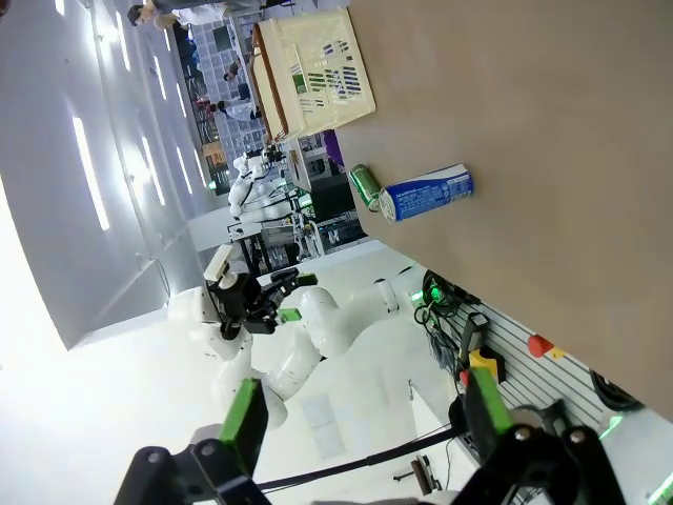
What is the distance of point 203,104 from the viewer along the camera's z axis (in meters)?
6.769

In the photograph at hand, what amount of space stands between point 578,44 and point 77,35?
13.753 ft

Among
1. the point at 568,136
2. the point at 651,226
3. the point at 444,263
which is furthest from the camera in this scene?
the point at 444,263

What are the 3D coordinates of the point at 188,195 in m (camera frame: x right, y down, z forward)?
(-2.542, -1.139, 6.149)

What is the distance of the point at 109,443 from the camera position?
190.7 centimetres

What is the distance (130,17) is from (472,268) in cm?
301.2

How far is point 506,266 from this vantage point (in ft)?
1.655

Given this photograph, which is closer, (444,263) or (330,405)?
(444,263)

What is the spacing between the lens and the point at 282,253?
16.072ft

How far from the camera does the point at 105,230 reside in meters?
2.798

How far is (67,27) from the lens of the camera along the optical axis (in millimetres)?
2416

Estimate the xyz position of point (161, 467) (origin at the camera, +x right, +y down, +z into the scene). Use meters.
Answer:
(-0.050, 0.059, 0.089)

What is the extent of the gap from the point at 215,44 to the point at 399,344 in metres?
6.745

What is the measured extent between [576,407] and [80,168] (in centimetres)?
337.5

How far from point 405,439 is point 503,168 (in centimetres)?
243.0

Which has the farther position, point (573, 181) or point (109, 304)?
point (109, 304)

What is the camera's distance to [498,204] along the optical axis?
0.478 metres

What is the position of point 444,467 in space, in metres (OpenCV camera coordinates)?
(0.388, 0.738, 1.177)

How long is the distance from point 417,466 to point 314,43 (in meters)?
1.585

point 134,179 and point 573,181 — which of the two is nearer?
point 573,181

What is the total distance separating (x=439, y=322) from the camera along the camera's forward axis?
3.305ft

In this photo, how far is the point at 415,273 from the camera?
1092mm

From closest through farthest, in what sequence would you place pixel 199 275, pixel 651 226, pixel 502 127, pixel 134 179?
1. pixel 651 226
2. pixel 502 127
3. pixel 134 179
4. pixel 199 275
